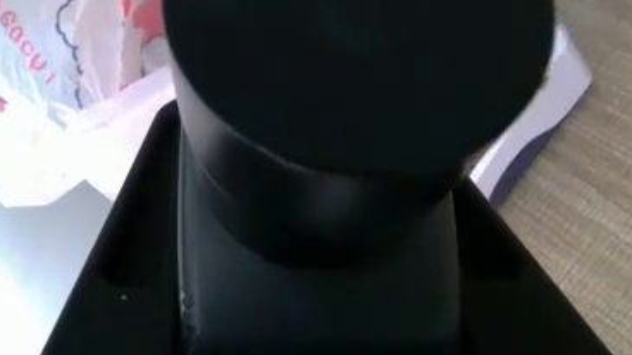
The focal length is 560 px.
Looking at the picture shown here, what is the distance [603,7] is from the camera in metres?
0.26

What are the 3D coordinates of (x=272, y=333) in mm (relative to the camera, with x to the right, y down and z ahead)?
(-5, 19, 70)

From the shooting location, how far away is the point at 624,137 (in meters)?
0.25

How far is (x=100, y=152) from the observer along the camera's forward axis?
0.25 meters

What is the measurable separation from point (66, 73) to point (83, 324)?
1.165 feet

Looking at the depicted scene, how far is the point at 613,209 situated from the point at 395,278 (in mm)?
213

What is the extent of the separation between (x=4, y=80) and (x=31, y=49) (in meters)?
0.04

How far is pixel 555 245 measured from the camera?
26.3cm

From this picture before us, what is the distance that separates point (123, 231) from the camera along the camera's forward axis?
86mm

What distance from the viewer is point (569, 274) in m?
0.26

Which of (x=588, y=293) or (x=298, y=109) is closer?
(x=298, y=109)

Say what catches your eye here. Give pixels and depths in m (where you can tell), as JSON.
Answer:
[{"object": "scanner", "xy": [541, 111]}, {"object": "printed shopping bag", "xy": [28, 7], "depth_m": 0.351}]

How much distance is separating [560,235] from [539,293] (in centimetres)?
19.0

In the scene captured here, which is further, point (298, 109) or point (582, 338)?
point (582, 338)

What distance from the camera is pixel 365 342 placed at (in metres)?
0.07

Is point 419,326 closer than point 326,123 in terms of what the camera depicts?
No

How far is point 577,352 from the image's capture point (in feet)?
0.27

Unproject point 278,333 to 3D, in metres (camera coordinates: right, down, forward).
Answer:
(-0.005, 0.019, 0.070)
